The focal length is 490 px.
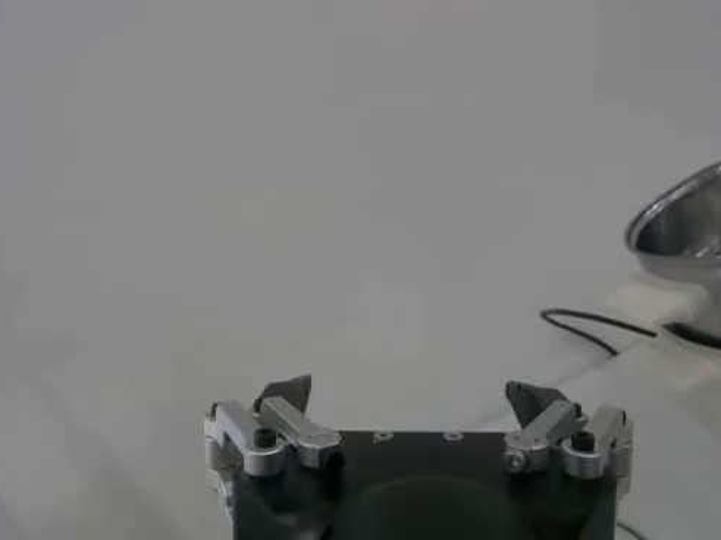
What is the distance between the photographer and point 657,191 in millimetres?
629

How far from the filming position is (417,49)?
597 mm

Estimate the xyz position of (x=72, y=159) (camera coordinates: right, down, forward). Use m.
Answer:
(-0.334, -0.128, 0.576)

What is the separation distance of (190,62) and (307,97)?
0.14m

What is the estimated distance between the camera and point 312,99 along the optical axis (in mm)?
592

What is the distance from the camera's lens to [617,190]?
0.63 m

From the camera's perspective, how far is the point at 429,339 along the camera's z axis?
25.32 inches

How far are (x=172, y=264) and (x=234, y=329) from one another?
0.11 m

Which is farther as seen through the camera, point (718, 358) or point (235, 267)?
point (235, 267)

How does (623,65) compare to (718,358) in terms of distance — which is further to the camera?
(623,65)

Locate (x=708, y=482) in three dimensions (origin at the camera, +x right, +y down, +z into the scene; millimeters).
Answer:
(303, 184, 402)

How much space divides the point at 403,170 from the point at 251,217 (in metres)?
0.20

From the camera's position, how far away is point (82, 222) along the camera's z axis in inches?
23.00

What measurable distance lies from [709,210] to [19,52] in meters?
0.75

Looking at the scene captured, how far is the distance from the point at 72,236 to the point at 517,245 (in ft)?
1.80

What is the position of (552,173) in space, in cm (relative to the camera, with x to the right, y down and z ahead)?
(25.1, -12.5, 62.1)

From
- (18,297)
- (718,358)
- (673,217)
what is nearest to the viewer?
(718,358)

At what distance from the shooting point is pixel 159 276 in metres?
0.60

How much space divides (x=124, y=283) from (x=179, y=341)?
95 millimetres

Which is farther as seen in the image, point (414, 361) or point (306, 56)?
point (414, 361)

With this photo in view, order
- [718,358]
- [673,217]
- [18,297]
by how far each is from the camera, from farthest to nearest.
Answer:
[18,297] > [673,217] > [718,358]

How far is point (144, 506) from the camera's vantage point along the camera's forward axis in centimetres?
63.1

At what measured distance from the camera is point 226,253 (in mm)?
605
